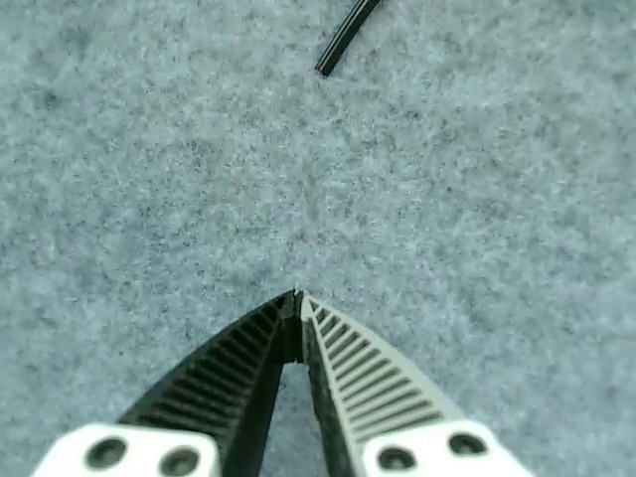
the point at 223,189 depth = 16.0 centimetres.
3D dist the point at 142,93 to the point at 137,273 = 6.5 centimetres.
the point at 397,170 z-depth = 15.7 centimetres.
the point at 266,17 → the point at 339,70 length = 3.2 centimetres.
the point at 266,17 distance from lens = 16.0 centimetres.
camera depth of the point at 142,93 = 16.3 centimetres.
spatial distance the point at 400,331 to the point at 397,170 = 5.6 centimetres.
